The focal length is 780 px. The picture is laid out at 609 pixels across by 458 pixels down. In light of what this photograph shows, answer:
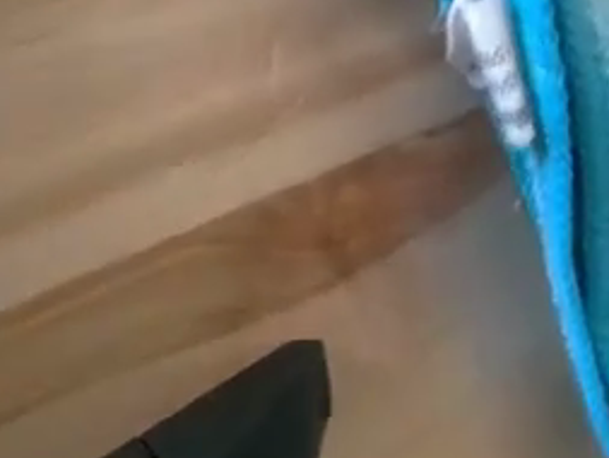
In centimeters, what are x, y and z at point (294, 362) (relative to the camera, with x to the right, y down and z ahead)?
(-0.1, 1.6, 9.6)

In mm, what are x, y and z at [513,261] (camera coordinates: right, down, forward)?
(35, 5, 127)

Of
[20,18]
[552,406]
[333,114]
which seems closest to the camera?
[20,18]

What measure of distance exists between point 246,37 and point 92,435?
0.165ft

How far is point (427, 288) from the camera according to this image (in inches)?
4.61

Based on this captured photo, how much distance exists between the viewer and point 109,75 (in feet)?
0.295

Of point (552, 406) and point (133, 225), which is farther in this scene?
point (552, 406)

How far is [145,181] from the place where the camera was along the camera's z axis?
93 mm

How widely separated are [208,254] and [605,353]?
69mm

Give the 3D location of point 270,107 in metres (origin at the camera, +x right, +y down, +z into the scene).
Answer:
(-0.004, -0.015, 0.100)

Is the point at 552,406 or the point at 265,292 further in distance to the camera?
the point at 552,406

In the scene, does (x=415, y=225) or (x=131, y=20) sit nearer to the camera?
(x=131, y=20)

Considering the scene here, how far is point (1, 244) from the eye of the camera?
0.086 meters

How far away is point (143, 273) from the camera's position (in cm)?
9.4

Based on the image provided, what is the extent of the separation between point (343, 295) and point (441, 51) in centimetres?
3.8

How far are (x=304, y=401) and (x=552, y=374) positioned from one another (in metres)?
0.061

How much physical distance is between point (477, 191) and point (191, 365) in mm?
51

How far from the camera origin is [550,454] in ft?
0.449

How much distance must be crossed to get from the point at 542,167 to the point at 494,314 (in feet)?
0.089

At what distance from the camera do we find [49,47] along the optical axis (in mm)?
86

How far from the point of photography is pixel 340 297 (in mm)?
109

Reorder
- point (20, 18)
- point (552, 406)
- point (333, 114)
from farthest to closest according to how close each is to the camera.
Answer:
point (552, 406), point (333, 114), point (20, 18)

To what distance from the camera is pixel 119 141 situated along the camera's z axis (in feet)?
0.299
